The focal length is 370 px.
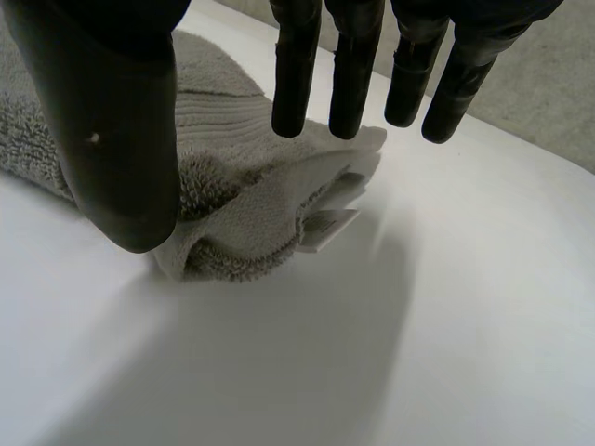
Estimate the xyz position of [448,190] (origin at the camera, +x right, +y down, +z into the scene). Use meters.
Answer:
(0.145, -0.027, 0.343)

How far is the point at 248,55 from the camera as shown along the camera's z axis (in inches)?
19.17

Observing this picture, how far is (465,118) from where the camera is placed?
561 mm

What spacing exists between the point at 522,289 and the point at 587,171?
44.7 cm

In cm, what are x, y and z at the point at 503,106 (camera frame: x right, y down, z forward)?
(33.1, -18.0, 57.5)

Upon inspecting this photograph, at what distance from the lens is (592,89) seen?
0.52m

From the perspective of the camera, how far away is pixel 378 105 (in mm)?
495

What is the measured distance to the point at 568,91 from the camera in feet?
1.75

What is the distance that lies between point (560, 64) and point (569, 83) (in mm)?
31

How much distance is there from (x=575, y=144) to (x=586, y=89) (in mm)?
81

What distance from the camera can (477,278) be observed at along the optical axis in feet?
0.84

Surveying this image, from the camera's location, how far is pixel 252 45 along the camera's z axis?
52.7 centimetres

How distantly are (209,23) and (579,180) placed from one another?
0.56 meters

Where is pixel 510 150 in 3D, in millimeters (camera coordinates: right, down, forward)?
(301, -97, 504)

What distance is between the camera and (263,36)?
580mm

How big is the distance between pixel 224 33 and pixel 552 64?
18.81 inches

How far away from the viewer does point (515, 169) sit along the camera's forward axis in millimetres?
441

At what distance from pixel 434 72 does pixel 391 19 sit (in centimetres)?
10.7
